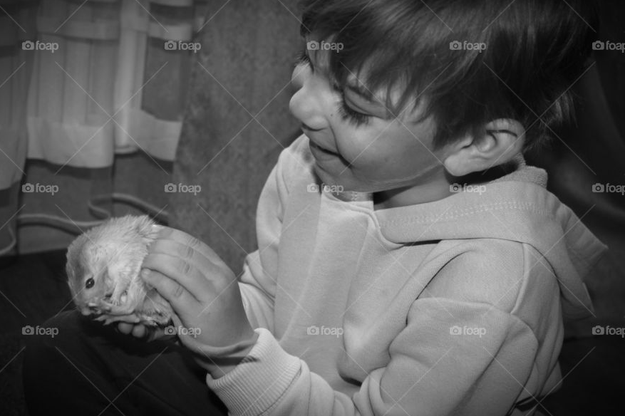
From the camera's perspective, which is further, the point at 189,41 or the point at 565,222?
the point at 189,41

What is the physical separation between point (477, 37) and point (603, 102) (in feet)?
2.64

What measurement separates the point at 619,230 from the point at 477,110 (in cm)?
89

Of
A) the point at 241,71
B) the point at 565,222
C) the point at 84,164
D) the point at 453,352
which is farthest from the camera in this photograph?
the point at 84,164

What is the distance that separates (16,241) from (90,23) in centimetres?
49

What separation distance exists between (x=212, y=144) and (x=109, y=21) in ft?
1.11

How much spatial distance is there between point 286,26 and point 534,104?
1.89 ft

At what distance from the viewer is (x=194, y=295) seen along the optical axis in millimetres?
614

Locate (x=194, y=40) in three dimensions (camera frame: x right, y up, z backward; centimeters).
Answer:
(-24, 34, -126)

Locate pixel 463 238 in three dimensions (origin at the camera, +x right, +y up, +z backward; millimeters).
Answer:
(160, -32, -650)

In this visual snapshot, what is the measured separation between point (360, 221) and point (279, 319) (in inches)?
6.7

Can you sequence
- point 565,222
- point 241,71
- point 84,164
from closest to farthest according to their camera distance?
point 565,222 → point 241,71 → point 84,164

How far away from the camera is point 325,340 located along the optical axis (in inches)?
30.8

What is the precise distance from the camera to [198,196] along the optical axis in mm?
1212

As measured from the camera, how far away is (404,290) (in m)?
0.66

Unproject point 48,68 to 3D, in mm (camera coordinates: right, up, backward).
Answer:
(-529, 279, -1230)

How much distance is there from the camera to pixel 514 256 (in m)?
0.63

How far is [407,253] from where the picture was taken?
2.32 ft

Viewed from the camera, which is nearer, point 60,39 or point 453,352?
point 453,352

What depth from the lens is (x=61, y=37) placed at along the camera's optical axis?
1203 mm

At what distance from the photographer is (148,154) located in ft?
4.61

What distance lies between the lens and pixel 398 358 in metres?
0.64

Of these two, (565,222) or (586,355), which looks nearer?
(565,222)
